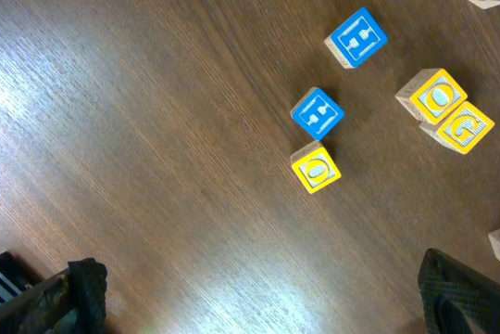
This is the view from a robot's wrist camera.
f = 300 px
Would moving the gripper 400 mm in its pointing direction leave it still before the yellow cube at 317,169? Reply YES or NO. NO
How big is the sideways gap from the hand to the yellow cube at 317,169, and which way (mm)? right: 52 mm
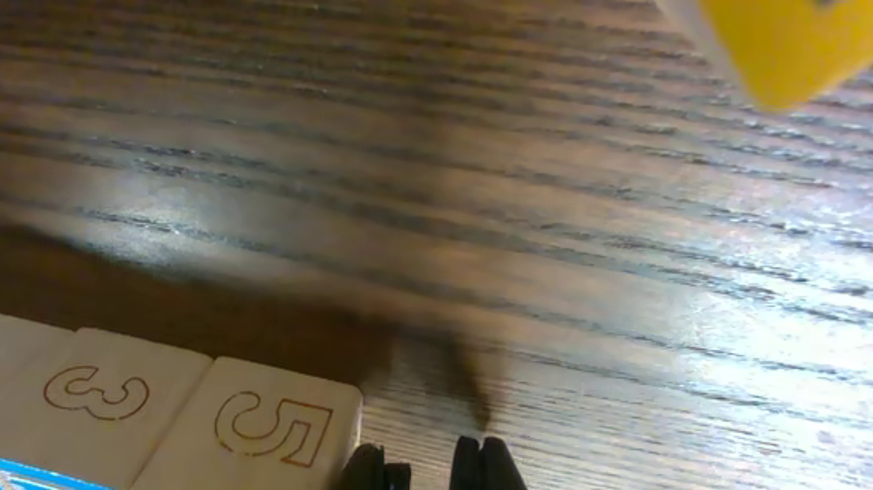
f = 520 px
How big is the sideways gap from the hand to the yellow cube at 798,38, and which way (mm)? right: 41 mm
